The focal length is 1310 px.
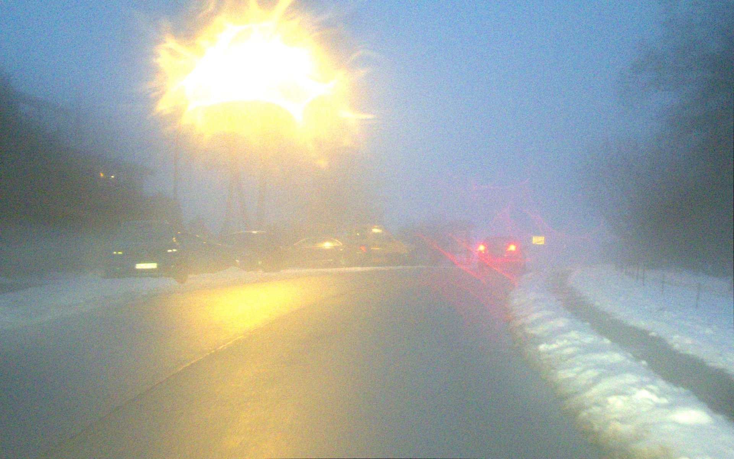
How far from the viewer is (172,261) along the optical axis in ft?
104

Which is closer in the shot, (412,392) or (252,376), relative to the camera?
(412,392)

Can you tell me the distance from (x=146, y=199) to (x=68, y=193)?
6.94 meters

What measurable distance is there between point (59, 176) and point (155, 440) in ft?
106

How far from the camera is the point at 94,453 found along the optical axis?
822 cm

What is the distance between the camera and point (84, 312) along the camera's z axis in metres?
20.2

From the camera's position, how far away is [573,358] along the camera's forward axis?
12.9m

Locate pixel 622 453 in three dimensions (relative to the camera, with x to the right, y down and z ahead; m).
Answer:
(1.67, 1.46, 8.45)

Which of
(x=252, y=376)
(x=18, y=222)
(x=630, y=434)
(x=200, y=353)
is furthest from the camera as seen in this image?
(x=18, y=222)

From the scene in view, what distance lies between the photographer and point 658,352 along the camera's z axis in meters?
14.0

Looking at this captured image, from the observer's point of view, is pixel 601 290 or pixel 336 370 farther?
pixel 601 290

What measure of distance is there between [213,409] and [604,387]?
126 inches

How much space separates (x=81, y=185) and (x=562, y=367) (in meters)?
32.4

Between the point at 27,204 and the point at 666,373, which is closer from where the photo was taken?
the point at 666,373

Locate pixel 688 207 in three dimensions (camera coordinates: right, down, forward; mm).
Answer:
(9469, -516, 38266)

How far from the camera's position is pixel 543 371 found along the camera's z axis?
13058 mm

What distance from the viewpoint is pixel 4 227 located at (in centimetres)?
3149

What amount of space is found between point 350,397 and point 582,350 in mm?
3365

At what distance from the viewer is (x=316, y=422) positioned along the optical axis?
957 cm

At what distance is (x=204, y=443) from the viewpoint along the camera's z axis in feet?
28.8

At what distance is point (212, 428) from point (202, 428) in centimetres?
10

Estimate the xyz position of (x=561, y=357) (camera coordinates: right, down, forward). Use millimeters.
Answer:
(1976, 1325, 13148)

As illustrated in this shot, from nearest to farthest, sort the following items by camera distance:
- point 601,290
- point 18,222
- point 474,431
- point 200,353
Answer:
point 474,431 < point 200,353 < point 601,290 < point 18,222
